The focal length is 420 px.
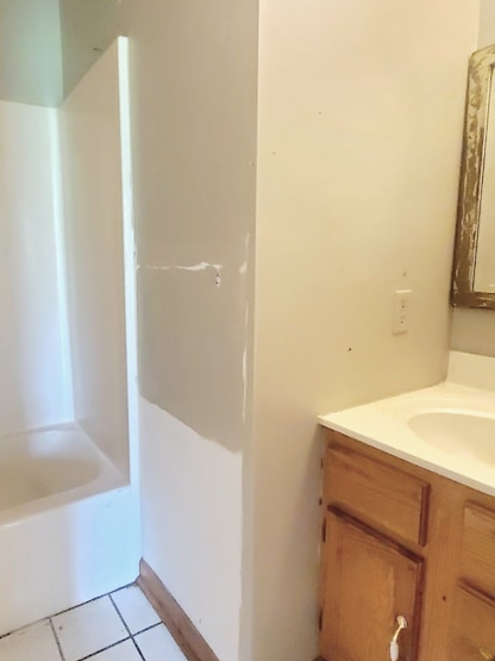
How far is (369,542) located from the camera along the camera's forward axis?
3.23 ft

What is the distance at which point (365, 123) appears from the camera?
99cm

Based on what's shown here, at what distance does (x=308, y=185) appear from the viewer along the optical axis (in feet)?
3.00

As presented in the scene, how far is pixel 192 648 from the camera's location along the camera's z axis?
1225 mm

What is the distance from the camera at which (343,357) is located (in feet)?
3.47

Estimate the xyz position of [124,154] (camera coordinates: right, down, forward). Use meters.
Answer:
(-0.40, -0.56, 1.30)

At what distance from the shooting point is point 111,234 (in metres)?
1.43

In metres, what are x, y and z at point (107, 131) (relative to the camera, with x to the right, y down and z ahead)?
(-0.48, -0.67, 1.38)

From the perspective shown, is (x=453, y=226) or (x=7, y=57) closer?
(x=453, y=226)

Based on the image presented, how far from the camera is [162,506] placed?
53.3 inches

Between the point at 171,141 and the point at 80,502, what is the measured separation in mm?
1159

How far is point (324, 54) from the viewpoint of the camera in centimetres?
89

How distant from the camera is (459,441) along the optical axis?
1.12 m

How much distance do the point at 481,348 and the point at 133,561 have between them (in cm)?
135

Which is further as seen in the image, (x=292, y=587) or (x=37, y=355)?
(x=37, y=355)

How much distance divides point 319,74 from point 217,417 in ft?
2.60

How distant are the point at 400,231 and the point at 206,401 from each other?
65 cm

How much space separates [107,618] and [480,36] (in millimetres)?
2038

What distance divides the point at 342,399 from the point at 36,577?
1127 millimetres

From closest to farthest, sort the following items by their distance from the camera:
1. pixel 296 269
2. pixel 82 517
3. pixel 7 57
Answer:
pixel 296 269, pixel 82 517, pixel 7 57

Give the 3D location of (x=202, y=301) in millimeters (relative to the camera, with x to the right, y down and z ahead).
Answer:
(-117, -71, 1043)

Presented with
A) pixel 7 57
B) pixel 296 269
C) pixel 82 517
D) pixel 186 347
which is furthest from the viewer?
pixel 7 57

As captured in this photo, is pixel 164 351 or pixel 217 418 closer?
pixel 217 418
